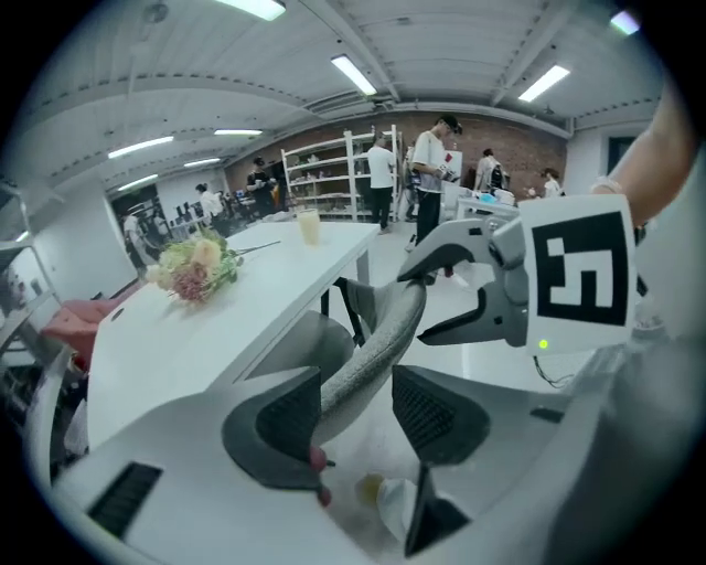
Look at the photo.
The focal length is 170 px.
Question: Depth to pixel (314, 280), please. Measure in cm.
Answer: 28 cm

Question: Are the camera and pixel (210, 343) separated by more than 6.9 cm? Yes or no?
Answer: Yes

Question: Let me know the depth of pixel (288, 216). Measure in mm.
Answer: 3072 mm

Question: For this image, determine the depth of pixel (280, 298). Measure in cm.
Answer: 24 cm

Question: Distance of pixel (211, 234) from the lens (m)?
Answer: 0.27 m

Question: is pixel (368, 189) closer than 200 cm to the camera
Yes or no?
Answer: No

